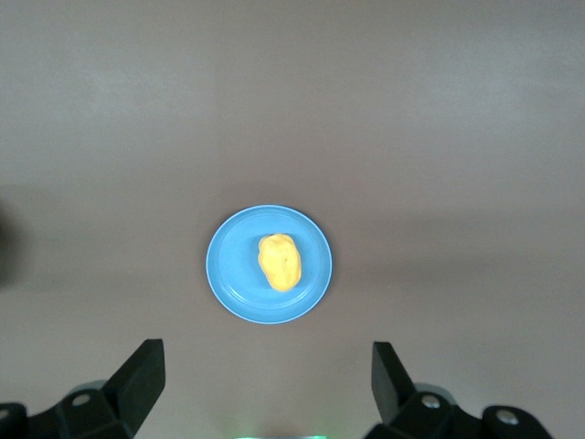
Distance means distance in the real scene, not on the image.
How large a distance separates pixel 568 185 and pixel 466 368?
14.11 inches

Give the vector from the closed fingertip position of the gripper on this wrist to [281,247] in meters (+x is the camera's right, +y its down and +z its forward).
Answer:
(-0.009, -0.021, 0.358)

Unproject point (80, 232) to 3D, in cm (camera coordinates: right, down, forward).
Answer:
(-34.2, 1.9, 56.1)

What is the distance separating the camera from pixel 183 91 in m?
0.520

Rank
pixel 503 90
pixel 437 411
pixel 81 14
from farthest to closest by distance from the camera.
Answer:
pixel 503 90
pixel 81 14
pixel 437 411

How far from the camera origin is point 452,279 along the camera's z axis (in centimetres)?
60.0

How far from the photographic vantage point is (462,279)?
1.970ft

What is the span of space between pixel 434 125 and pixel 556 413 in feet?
1.957

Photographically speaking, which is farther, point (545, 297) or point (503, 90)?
point (545, 297)

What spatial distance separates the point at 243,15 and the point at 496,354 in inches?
27.72

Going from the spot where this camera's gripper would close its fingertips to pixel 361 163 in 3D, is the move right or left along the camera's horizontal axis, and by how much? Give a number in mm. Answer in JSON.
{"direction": "right", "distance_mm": 115}

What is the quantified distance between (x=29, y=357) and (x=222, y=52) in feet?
1.976

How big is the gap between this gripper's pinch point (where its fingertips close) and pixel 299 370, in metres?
0.509

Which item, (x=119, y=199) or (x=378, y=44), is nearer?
(x=378, y=44)

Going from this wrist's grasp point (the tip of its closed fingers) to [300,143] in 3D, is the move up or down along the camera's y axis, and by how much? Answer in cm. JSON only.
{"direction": "up", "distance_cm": 17.9}

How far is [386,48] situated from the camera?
0.517 m

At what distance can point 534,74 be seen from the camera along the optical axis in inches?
20.95

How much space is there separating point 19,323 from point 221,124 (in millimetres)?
479

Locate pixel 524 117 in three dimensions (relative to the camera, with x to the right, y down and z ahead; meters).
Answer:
(0.357, -0.161, 0.545)

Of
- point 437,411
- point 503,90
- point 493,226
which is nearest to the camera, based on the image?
point 437,411

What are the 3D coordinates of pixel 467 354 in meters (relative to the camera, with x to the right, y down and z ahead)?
(0.311, 0.240, 0.632)

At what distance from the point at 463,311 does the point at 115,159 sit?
62.7cm

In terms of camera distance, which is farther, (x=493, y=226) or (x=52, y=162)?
(x=493, y=226)

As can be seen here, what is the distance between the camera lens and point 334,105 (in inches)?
20.95

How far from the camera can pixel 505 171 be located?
563 millimetres

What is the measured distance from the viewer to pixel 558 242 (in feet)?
1.944

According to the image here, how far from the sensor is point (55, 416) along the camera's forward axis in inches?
4.05
